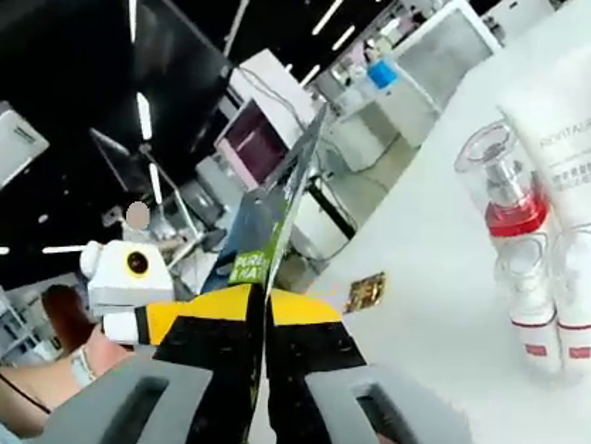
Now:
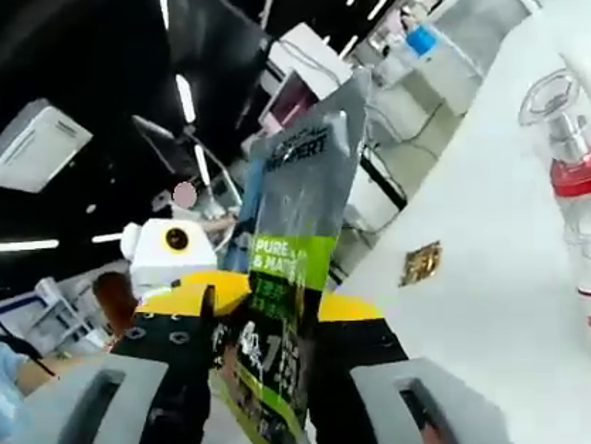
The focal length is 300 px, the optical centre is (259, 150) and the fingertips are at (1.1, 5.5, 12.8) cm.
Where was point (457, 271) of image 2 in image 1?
[402, 300]
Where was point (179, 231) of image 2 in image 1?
[139, 255]
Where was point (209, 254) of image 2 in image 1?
[166, 279]
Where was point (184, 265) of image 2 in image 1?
[141, 289]
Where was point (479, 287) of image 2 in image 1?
[424, 315]
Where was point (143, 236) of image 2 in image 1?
[104, 255]
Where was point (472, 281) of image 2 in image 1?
[417, 310]
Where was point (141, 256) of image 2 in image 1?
[101, 275]
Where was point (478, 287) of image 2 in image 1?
[422, 315]
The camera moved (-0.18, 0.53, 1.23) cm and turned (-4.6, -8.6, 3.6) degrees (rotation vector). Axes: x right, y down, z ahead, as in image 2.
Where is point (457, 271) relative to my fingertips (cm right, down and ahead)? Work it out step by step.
Same point in image 1: (402, 300)
Lens distortion: too large to triangulate
Depth by eye: about 26.0 cm
Right of the camera: about 21.9 cm
Down from the camera: about 13.4 cm
Offset = (right, down, depth) - fingertips = (21.9, 13.4, 26.0) - (1.1, 5.5, 12.8) = (20.8, 7.9, 13.2) cm
Between the fingers? no
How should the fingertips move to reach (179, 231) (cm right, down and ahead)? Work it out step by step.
Same point in image 1: (139, 255)
Lens distortion: too large to triangulate
Depth by eye: about 25.3 cm
Right of the camera: about -7.1 cm
Down from the camera: about 7.2 cm
Offset = (right, down, depth) - fingertips = (-7.1, 7.2, 25.3) - (1.1, 5.5, 12.8) = (-8.2, 1.7, 12.5) cm
Between the fingers? no
